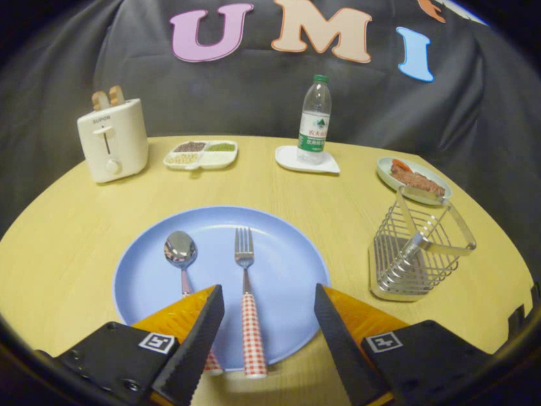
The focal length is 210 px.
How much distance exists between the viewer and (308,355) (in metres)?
0.137

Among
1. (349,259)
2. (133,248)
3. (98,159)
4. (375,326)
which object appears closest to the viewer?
(375,326)

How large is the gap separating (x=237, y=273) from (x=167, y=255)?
8.0 centimetres

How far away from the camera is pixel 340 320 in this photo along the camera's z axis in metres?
0.093

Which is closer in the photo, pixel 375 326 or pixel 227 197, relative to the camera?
pixel 375 326

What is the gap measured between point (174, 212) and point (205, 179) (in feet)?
0.371

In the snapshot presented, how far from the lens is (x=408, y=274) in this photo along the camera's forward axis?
0.159 m

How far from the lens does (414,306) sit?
0.571ft

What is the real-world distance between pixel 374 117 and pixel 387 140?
12.1 cm

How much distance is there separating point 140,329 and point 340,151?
639mm

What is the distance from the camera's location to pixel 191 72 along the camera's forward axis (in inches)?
21.39

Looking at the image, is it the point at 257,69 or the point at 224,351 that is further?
the point at 257,69

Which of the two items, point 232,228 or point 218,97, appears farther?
point 218,97

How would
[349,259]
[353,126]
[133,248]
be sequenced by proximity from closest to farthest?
[133,248] < [349,259] < [353,126]

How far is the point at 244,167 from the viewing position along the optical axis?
1.429 feet

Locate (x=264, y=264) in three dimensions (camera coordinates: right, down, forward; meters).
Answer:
(-0.007, 0.075, 0.216)

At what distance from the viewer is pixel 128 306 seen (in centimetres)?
14.0

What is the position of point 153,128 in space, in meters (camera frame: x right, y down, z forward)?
(-0.447, -0.327, 0.676)

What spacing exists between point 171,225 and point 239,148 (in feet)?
1.161

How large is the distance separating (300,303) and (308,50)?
74.9 centimetres

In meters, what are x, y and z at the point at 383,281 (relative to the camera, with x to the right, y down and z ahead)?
(0.114, 0.090, 0.179)

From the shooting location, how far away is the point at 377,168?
451 millimetres

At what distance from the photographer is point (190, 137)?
588 mm
